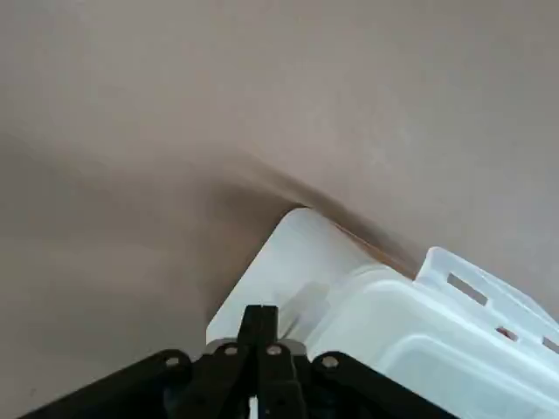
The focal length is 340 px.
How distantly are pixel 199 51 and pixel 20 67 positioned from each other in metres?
0.093

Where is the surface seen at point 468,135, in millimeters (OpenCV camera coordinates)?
(149, -62, 266)

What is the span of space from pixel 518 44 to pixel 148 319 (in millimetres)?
342

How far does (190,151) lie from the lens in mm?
215

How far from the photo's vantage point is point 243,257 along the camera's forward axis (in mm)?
253

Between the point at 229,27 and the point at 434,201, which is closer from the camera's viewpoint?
the point at 229,27

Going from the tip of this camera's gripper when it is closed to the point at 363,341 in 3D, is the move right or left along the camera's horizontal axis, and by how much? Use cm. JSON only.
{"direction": "right", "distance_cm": 4.2}

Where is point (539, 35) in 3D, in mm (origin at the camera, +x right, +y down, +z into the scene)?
(192, -133, 250)

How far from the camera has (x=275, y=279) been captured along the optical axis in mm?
203

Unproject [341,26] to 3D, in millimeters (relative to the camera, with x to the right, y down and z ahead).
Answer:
(38, -118, 211)

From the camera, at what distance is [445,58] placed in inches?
9.34

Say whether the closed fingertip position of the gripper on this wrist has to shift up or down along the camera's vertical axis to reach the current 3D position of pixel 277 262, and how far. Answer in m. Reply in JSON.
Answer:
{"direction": "up", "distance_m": 0.021}

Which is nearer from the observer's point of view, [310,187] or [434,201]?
[310,187]

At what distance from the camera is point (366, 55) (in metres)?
0.222

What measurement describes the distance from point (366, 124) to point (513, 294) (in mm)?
138

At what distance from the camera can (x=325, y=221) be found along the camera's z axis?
234 millimetres

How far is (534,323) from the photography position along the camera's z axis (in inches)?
7.58

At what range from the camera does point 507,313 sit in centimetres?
18.1

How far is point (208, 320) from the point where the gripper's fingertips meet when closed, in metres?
0.124

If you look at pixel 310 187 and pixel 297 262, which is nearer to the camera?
pixel 297 262

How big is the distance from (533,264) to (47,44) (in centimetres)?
44.0

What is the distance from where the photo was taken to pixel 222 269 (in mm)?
252

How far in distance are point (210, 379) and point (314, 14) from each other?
205 millimetres

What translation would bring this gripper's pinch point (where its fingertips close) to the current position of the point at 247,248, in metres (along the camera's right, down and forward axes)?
(-0.016, -0.025, 0.095)

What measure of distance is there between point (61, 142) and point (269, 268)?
0.144m
